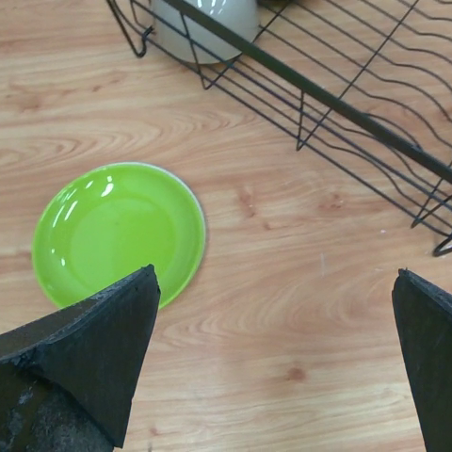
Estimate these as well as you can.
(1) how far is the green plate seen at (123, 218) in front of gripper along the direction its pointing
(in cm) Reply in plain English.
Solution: Projected onto the approach axis, the distance from the fingertips to the green plate comes to 17.3 centimetres.
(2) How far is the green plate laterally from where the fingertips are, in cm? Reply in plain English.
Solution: Laterally, the green plate lies away from the gripper tips by 14.9 centimetres to the left.
